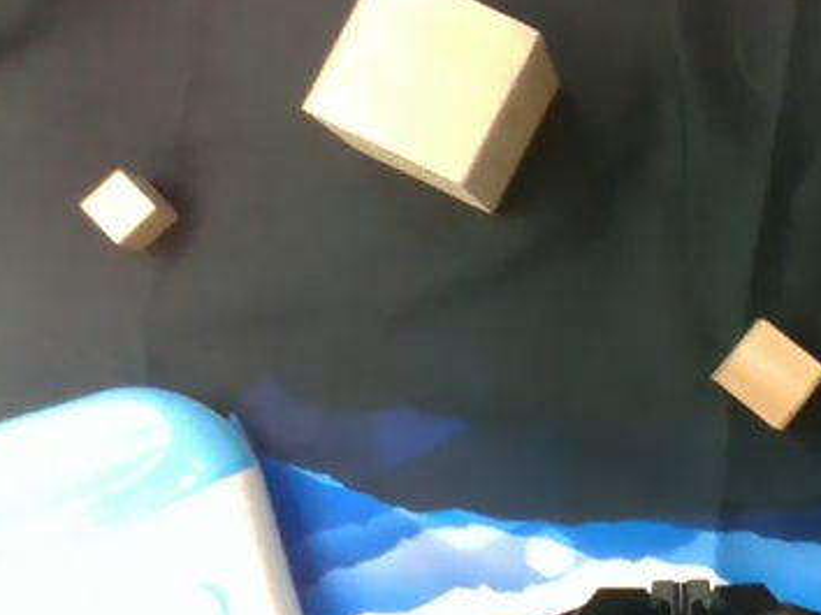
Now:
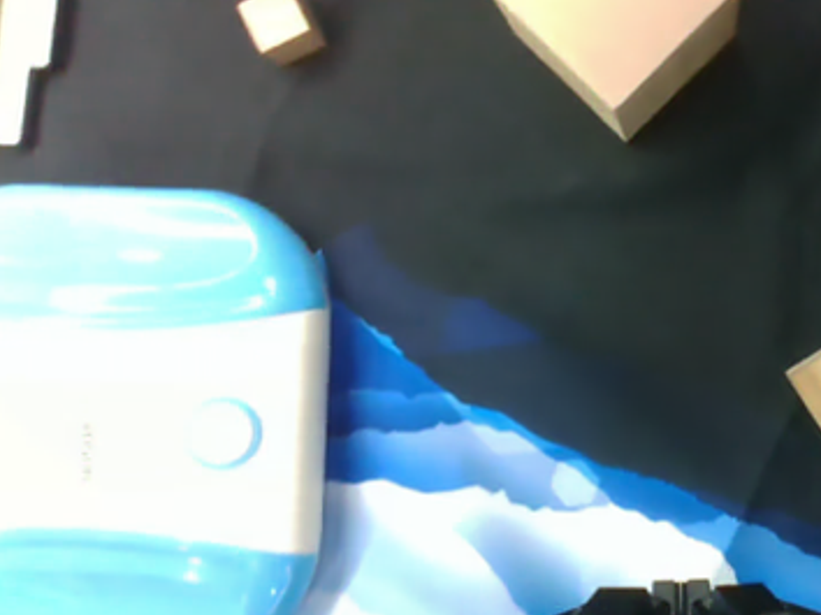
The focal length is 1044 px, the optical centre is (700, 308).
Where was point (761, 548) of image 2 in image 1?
[747, 551]
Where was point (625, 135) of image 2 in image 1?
[486, 207]
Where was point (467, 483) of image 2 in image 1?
[446, 588]
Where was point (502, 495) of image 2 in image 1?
[484, 587]
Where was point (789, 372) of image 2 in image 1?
[715, 376]
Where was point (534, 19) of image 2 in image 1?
[357, 124]
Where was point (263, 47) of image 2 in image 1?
[117, 238]
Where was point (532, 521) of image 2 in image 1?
[520, 602]
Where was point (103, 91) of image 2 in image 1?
out of view
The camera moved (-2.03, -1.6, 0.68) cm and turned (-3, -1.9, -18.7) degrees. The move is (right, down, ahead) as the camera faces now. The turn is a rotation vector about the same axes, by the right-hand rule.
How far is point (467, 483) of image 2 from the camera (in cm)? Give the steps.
In image 1: (446, 588)
Lens distortion: small
Without the rotation = (446, 588) rotated by (3, 1.9, 18.7) degrees = (418, 441)
Disparity in x = 418 − 467 = -49 px
Pixels from centre = 418 − 700 = -282 px
Depth = (focal length × move right − pixels from centre × move ahead) / disparity = (1044 × (-2.03) − (-282) × 0.68) / (-49) = (-2119.32 − (-191.76)) / (-49) = -1927.56 / (-49) = 39.3 cm
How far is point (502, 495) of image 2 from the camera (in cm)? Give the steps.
In image 1: (484, 587)
Lens distortion: small
Without the rotation = (484, 587) rotated by (3, 1.9, 18.7) degrees = (454, 452)
Disparity in x = 454 − 502 = -48 px
Pixels from centre = 454 − 700 = -246 px
Depth = (focal length × move right − pixels from centre × move ahead) / disparity = (1044 × (-2.03) − (-246) × 0.68) / (-48) = (-2119.32 − (-167.28)) / (-48) = -1952.04 / (-48) = 40.7 cm
